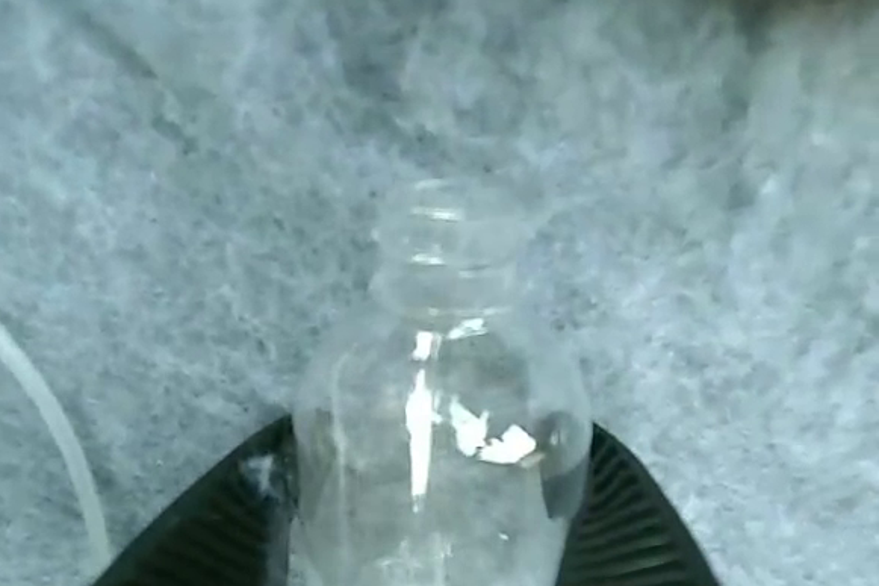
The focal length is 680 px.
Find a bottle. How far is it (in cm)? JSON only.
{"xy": [444, 427], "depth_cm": 10.4}
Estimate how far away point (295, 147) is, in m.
0.10
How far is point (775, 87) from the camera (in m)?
0.09
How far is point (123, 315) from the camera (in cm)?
11.2
